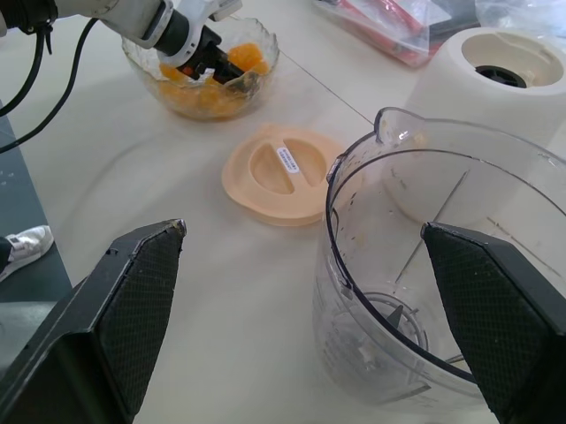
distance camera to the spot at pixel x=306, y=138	0.387m
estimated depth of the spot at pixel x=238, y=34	0.465m
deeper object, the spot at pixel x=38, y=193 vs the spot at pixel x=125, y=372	The spot at pixel x=38, y=193
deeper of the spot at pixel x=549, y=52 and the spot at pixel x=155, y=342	The spot at pixel x=549, y=52
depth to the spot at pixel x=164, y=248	0.084m
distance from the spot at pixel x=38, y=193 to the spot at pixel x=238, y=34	0.313m
